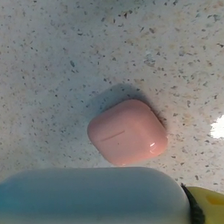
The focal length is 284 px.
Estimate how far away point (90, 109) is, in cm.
23.3
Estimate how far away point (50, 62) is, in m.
0.232
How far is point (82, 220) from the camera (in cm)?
6.9
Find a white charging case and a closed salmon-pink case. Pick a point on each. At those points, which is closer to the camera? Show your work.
White charging case: at (87, 220), depth: about 6.9 cm
Closed salmon-pink case: at (126, 131), depth: about 19.3 cm
Comparison: 6.9 < 19.3
Answer: white charging case
